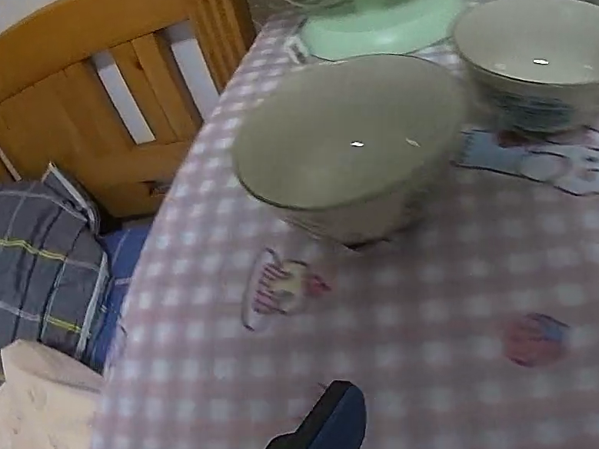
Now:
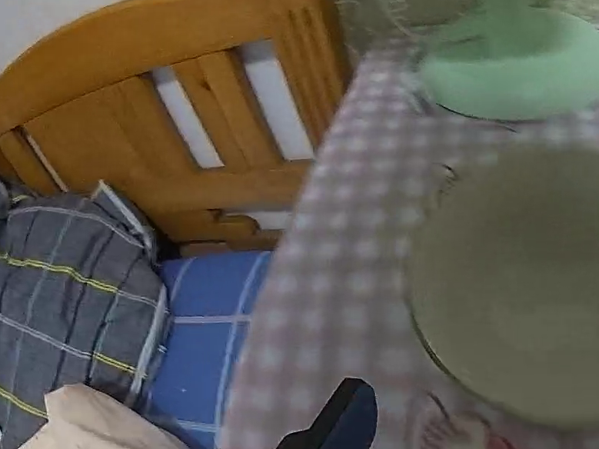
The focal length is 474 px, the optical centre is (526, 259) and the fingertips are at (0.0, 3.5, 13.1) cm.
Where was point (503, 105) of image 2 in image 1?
[362, 50]
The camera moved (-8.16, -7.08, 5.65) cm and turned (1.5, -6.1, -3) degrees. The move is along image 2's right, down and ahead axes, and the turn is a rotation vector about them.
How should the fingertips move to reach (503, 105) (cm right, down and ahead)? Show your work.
Same point in image 1: (362, 50)
Lens distortion: too large to triangulate
Depth ≈ 33.8 cm
Right of the camera ≈ -1.8 cm
Down from the camera ≈ -11.4 cm
From the fingertips = (right, down, depth) - fingertips = (-1.8, -11.4, 33.8) - (0.0, 3.5, 13.1) = (-1.8, -14.9, 20.7) cm
Would closing now pinch that exact spot? no
